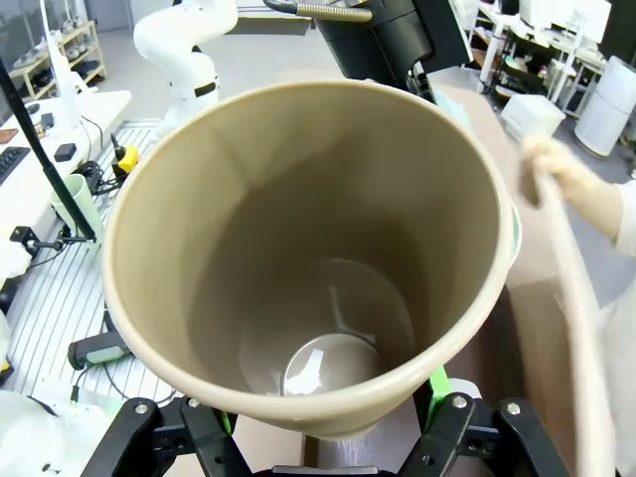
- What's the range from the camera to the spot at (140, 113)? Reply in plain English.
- From the viewpoint of this photo, the spot at (140, 113) is 2.293 m away.
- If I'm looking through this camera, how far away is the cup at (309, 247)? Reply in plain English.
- In camera coordinates, the cup at (309, 247) has a depth of 0.157 m.
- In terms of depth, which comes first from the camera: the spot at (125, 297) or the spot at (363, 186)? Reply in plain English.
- Between the spot at (125, 297) and the spot at (363, 186), the one closer to the camera is the spot at (125, 297).
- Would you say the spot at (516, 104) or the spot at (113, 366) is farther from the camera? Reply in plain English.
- Of the spot at (516, 104) and the spot at (113, 366), the camera is farther from the spot at (516, 104).
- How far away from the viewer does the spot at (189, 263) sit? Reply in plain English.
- Relative to the camera, the spot at (189, 263) sits at a depth of 0.116 m.
